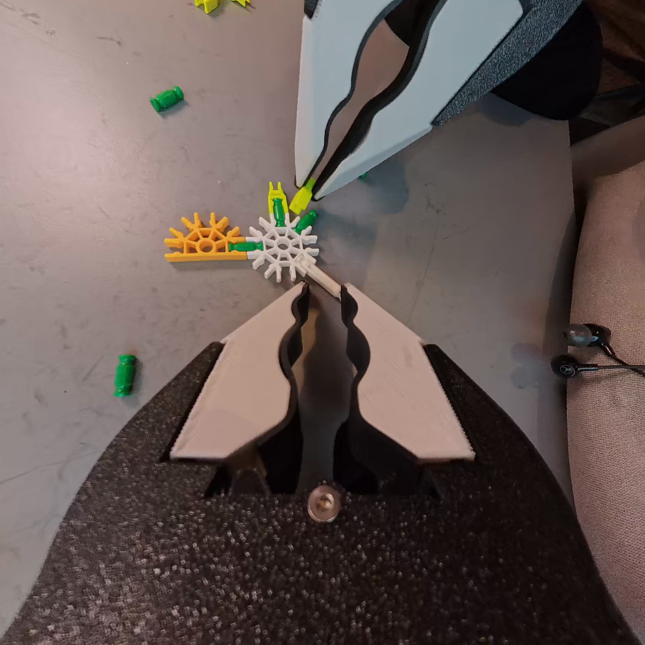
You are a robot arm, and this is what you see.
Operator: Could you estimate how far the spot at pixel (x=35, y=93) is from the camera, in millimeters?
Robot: 151
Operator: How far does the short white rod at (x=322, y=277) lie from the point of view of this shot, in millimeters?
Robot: 155
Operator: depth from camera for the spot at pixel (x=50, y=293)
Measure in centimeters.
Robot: 13.4
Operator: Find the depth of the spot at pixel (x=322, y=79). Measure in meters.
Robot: 0.113
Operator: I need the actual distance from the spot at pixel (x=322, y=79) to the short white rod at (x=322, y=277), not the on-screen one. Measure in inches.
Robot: 3.2
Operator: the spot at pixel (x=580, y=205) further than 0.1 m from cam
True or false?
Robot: true
